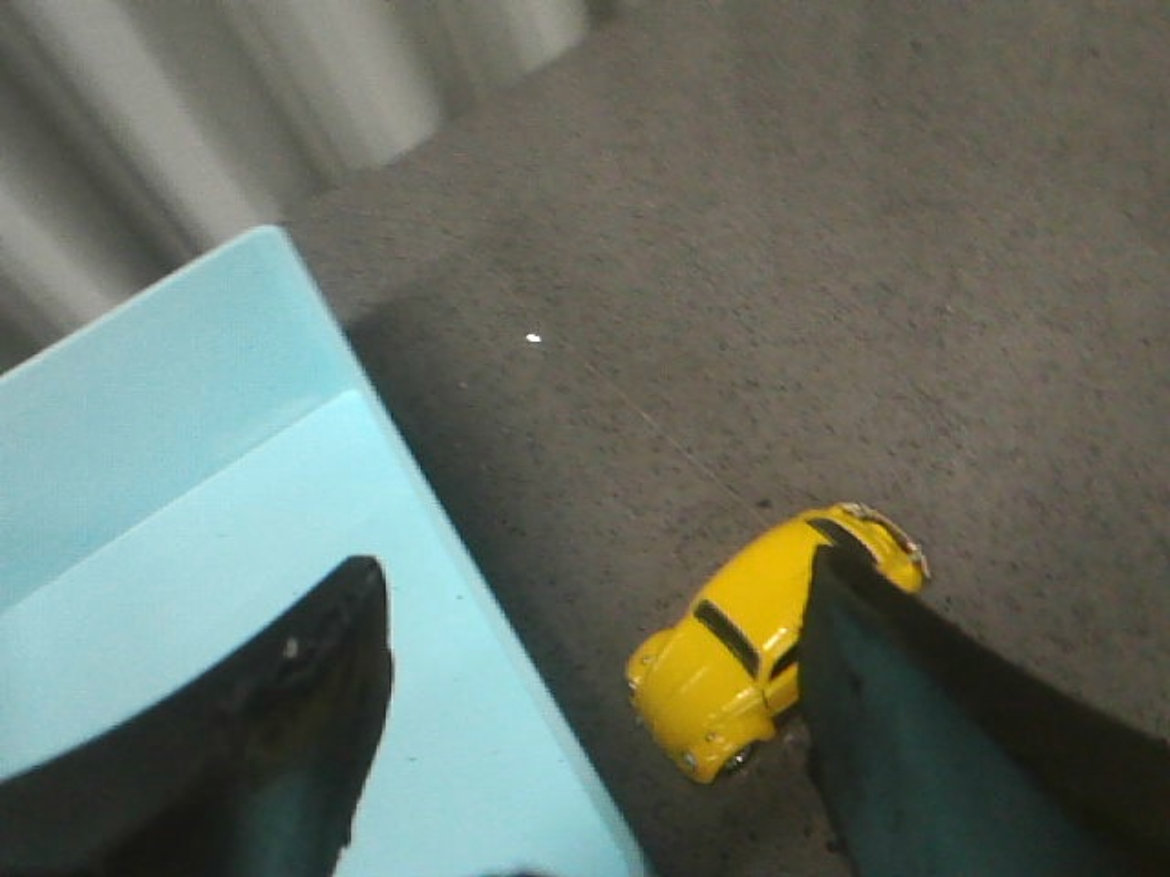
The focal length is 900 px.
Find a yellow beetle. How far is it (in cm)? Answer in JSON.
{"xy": [708, 680], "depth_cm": 27.7}
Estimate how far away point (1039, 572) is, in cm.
30.5
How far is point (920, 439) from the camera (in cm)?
34.8
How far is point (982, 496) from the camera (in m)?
0.33
